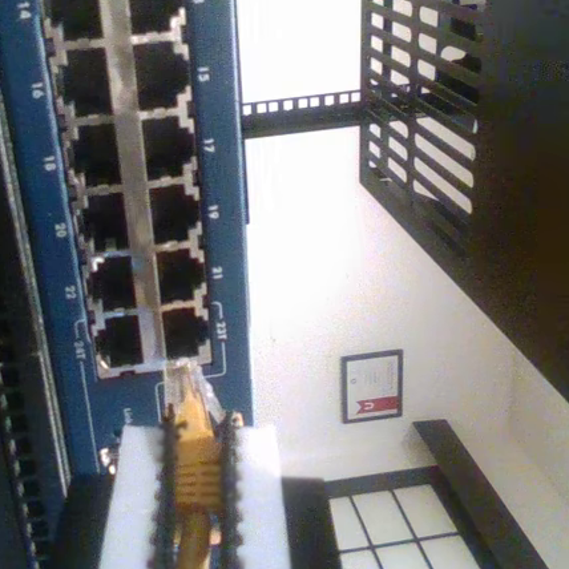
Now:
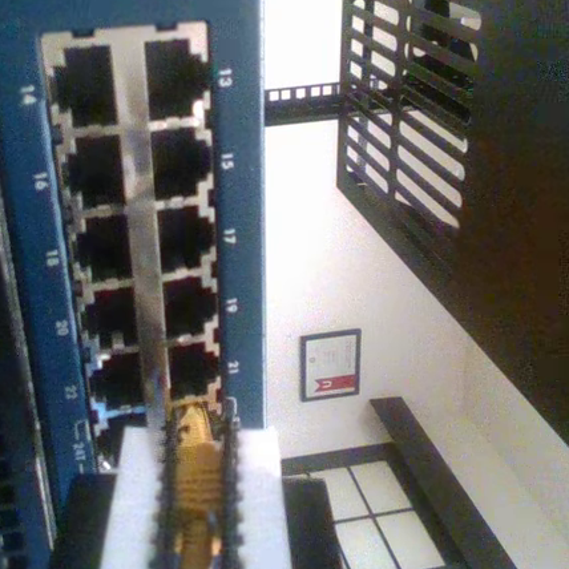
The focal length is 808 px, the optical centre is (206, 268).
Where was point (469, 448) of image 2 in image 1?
[517, 472]
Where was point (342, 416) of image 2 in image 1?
[385, 439]
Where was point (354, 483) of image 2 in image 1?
[398, 506]
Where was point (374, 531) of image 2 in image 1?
[418, 555]
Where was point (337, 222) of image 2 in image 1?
[376, 242]
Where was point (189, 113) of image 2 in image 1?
[167, 28]
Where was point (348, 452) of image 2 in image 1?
[392, 475]
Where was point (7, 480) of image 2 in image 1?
[13, 362]
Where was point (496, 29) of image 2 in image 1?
[498, 11]
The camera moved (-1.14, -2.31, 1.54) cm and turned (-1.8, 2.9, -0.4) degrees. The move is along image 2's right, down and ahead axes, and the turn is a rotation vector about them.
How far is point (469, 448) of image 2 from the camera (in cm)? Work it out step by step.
Match in image 1: (517, 472)
Lens distortion: small
Corrected for the turn = (517, 472) rotated by (1.8, -2.9, 0.4) degrees = (468, 444)
Disparity in y = 444 - 448 = -4 px, too small to triangulate
Estimated depth ≈ 449.8 cm
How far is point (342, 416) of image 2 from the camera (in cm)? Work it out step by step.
Match in image 1: (385, 439)
Lens distortion: small
Corrected for the turn = (385, 439) rotated by (1.8, -2.9, 0.4) degrees = (340, 412)
Disparity in y = 412 - 416 = -4 px, too small to triangulate
Estimated depth ≈ 477.1 cm
